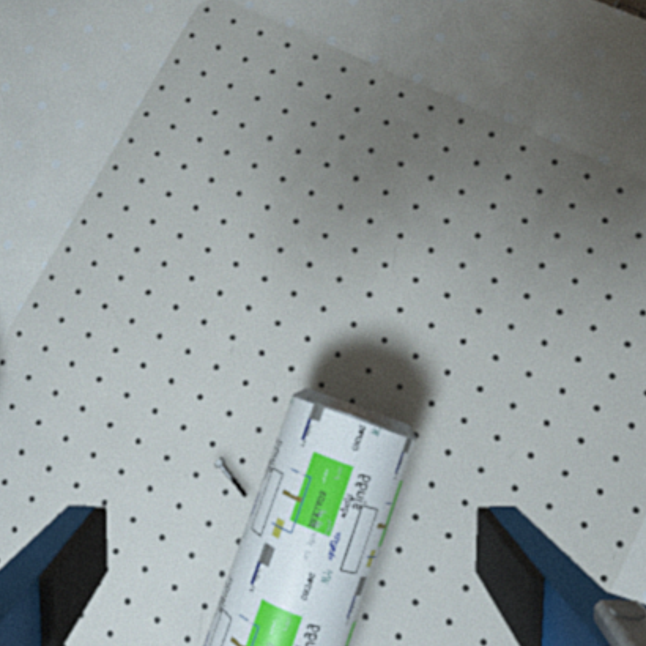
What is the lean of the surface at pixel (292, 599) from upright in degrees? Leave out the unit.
88
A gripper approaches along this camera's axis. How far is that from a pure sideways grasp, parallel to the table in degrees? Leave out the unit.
81
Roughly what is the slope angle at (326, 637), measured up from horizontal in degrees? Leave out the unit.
40
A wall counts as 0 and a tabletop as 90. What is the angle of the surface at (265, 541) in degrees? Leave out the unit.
53
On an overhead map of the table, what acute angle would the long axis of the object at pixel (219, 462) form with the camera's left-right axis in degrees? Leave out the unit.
50
